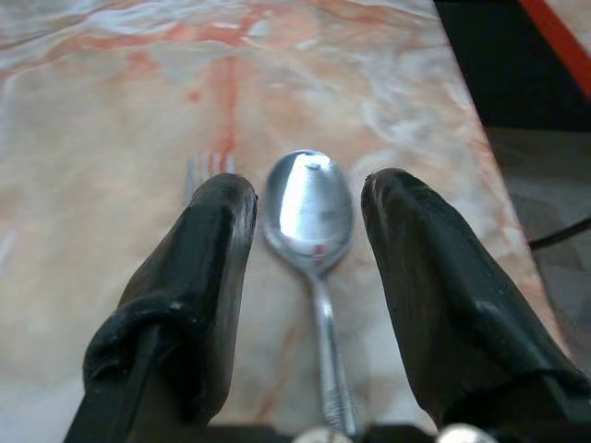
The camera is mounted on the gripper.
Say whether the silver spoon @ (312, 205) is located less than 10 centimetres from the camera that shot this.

nope

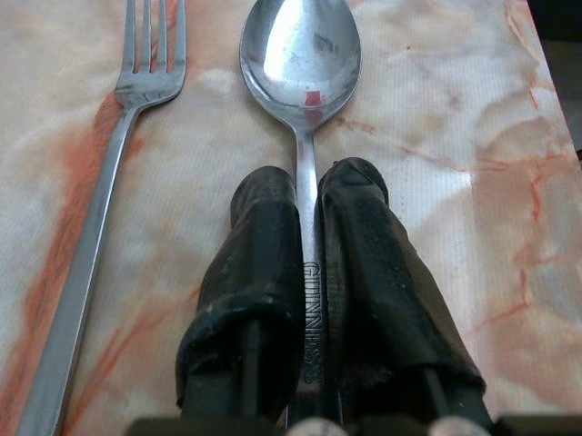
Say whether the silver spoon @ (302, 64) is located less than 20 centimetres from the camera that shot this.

yep

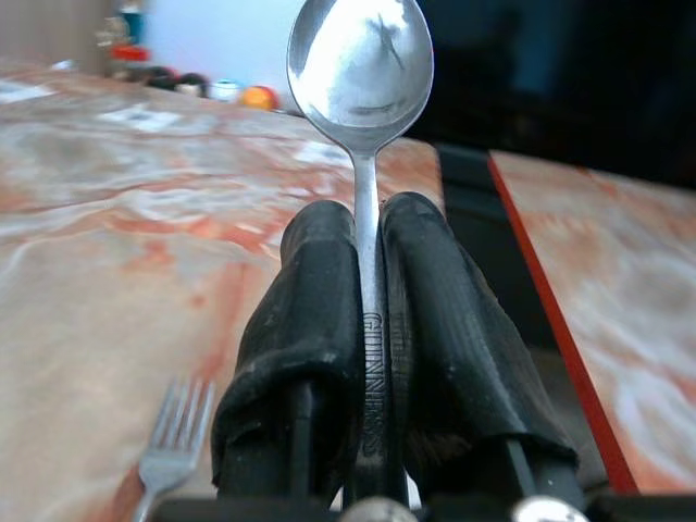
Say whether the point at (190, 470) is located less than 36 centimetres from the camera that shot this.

yep

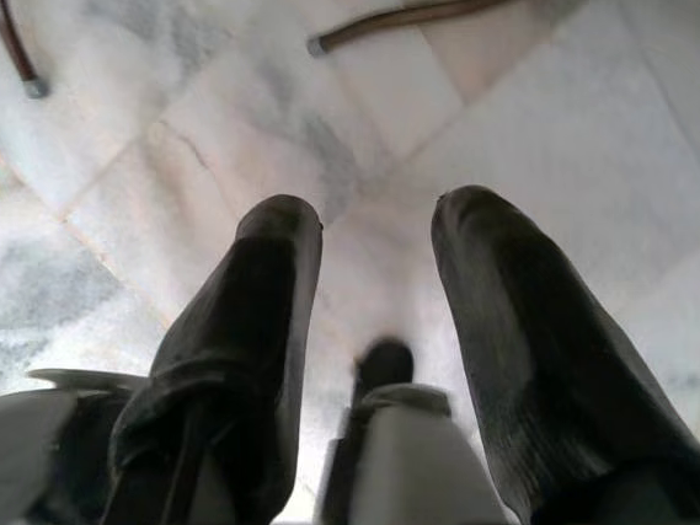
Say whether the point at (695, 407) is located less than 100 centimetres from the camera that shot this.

yep

